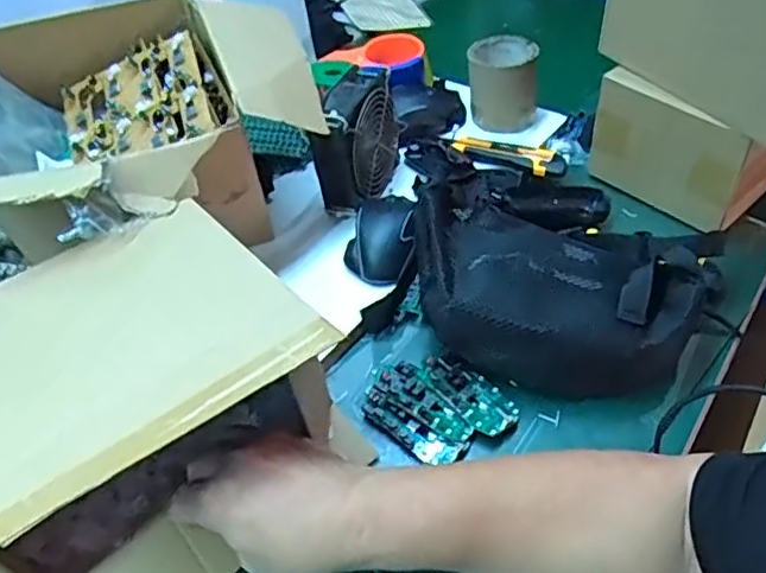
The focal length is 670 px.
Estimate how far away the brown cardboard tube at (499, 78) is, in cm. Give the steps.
Edge pixels: (504, 34), (504, 133)
True size ~ 12.4 cm
Apparent size = 133 - 34 = 99 px
Depth = focal length * true size / apparent size = 670 * 12.4 / 99 = 83.9 cm
